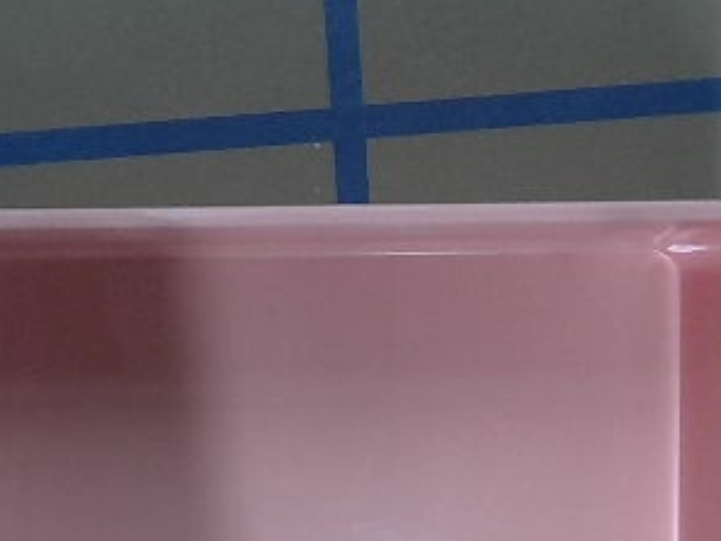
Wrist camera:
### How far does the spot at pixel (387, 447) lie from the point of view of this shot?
It's about 344 mm away.

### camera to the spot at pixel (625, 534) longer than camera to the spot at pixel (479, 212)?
yes

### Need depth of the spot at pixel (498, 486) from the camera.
Approximately 344 mm.

